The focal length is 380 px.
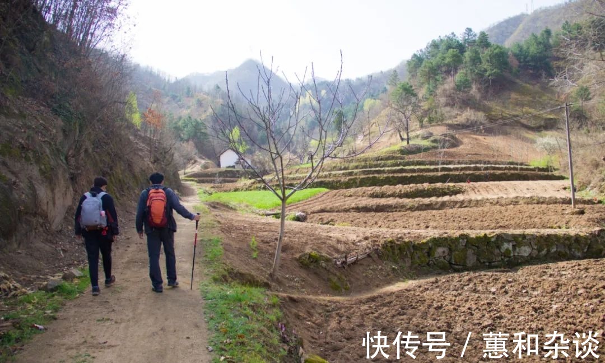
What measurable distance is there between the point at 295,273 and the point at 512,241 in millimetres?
8038

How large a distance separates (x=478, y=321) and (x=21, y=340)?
7979mm

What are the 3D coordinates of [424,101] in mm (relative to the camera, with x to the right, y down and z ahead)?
(23008, -15005, 72250)

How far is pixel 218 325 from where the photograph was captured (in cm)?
547

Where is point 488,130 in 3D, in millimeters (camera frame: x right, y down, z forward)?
(30392, -8297, 62906)

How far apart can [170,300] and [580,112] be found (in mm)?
65751

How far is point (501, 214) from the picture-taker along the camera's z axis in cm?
1814

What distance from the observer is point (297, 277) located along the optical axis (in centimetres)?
964

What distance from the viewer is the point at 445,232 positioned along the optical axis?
44.5 ft

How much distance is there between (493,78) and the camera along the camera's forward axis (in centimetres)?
7600

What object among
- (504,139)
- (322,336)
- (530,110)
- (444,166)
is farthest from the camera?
(530,110)

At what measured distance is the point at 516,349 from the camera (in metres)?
6.98

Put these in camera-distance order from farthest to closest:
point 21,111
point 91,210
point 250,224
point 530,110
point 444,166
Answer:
point 530,110, point 444,166, point 250,224, point 21,111, point 91,210

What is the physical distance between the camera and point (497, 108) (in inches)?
2813

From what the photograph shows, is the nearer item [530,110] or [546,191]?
[546,191]

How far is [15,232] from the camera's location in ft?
24.0

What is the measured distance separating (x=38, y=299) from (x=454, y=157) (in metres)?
45.4

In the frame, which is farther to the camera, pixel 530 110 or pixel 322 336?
pixel 530 110

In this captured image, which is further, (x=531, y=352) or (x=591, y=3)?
(x=591, y=3)

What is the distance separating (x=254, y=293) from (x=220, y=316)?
5.03ft

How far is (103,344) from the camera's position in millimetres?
4715

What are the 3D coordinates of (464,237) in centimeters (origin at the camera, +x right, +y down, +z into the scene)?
(553, 190, 1312)

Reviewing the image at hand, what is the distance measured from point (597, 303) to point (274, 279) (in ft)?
23.4
